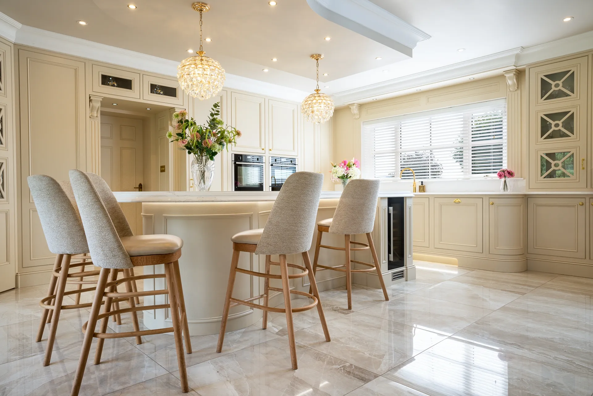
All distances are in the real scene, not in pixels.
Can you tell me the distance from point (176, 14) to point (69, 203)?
199cm

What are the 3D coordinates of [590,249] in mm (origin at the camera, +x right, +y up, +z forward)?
(3120, -547, 3881)

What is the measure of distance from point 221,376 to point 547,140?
4.33m

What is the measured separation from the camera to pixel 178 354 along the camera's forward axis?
1.62 meters

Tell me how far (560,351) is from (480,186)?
128 inches

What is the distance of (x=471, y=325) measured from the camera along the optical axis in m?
2.42

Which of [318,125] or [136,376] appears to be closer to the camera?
[136,376]

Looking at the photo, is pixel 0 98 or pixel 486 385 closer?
pixel 486 385

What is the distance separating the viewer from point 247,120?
5.44 meters

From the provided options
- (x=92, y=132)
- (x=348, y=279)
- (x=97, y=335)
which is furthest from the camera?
(x=92, y=132)

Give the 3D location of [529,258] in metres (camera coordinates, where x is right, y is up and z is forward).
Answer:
(2.74, -0.71, 4.29)

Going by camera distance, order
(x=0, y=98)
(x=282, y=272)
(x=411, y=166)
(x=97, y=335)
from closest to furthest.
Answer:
(x=97, y=335)
(x=282, y=272)
(x=0, y=98)
(x=411, y=166)

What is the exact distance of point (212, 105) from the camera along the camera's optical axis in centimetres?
493

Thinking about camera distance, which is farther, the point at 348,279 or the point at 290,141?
the point at 290,141

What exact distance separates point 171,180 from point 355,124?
329cm

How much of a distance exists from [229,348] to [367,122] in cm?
499

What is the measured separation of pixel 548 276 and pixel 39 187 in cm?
463

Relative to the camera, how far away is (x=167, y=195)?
6.84 ft

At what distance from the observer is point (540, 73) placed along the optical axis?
13.9ft

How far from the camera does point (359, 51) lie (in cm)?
384

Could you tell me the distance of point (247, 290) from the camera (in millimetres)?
2432

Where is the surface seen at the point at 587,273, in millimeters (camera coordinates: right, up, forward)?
(3108, -802, 3895)

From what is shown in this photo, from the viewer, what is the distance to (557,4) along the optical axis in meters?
3.28
